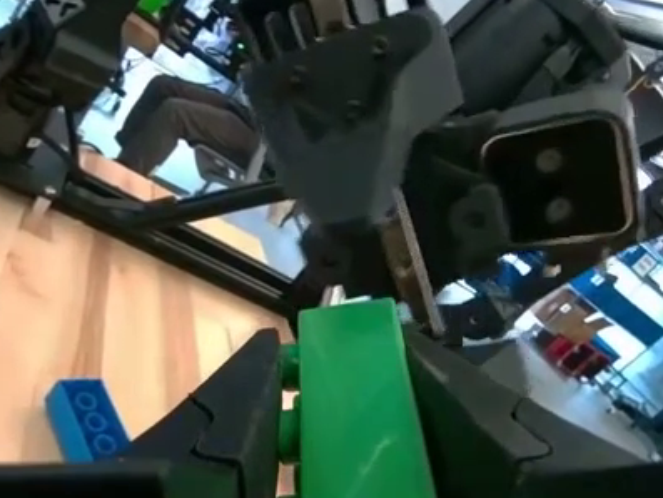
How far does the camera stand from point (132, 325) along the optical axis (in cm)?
45.2

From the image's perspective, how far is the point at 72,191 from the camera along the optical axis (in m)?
0.52

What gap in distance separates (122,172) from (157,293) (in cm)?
22.8

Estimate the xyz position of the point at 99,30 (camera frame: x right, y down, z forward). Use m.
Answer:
(-0.192, -0.180, 0.436)

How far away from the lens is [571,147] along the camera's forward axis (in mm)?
188

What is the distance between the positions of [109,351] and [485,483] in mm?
395

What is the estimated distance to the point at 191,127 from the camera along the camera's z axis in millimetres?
2273

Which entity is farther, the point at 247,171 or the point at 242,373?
the point at 247,171

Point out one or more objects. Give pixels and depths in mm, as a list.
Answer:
- green brick (359,425): 84 mm
- blue brick (89,420): 315 mm

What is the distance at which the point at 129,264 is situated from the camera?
0.52 meters

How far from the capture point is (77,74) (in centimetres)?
44.3

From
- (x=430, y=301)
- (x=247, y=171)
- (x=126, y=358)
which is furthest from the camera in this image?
(x=247, y=171)

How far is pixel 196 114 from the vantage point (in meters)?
2.26

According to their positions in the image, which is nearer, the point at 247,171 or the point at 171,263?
the point at 171,263

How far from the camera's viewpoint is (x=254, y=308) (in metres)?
0.63

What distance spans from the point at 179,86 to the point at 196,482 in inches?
98.10

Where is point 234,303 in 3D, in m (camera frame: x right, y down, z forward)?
(-0.110, 0.061, 0.605)
